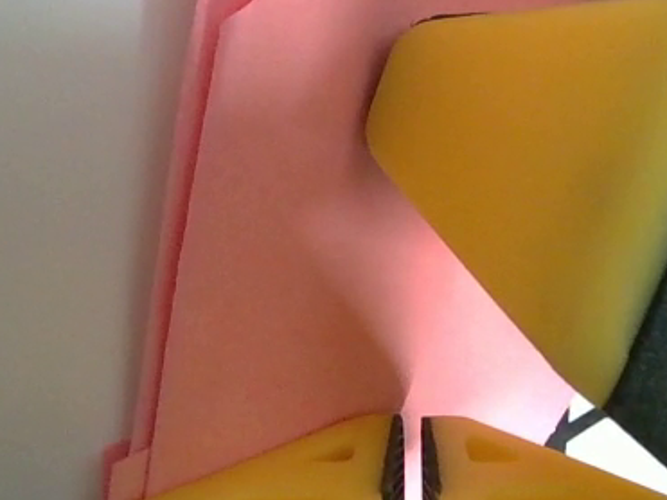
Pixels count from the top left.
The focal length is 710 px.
In the wrist view, the vertical jog that puts the tool tip in line with the paper at pixel (301, 112) is forty-six millimetres up.
The left/right gap between the gripper fingers and the paper at pixel (301, 112) measures twelve millimetres left.
